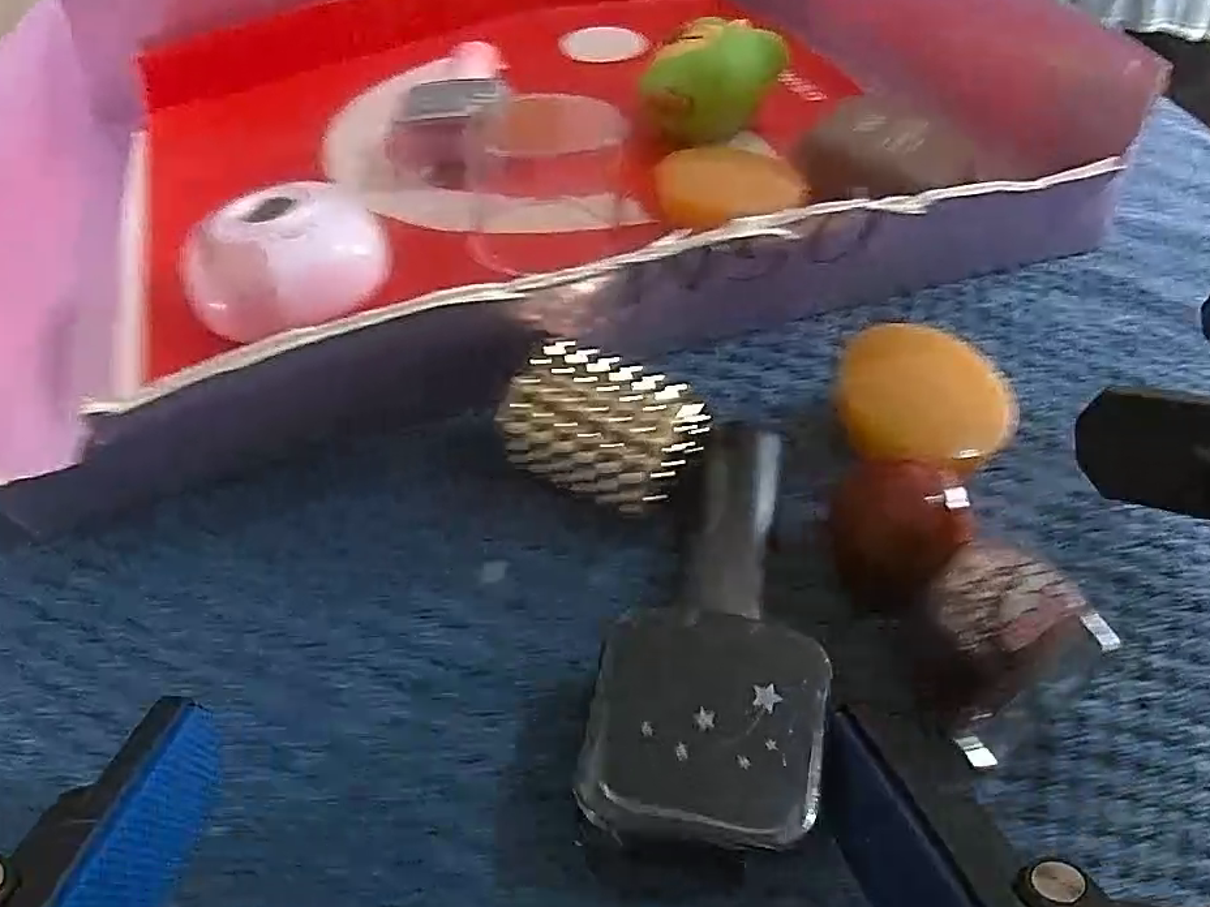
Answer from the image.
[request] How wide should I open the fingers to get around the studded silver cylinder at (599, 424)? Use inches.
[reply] Maybe 1.4 in.
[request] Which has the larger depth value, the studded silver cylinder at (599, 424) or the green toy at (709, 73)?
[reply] the green toy
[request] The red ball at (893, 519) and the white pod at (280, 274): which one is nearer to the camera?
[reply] The red ball, I think.
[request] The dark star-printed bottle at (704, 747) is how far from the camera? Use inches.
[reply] Around 4.0 in.
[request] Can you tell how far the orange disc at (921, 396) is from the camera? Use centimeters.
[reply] It's about 13.7 cm away.
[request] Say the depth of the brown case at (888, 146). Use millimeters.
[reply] It's 192 mm away.
